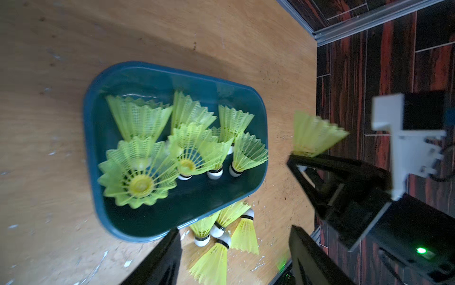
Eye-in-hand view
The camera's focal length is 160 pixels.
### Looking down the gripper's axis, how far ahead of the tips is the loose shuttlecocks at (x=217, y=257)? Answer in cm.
Close to 10.0 cm.

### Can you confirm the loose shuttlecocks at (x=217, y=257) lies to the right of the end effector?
Nope

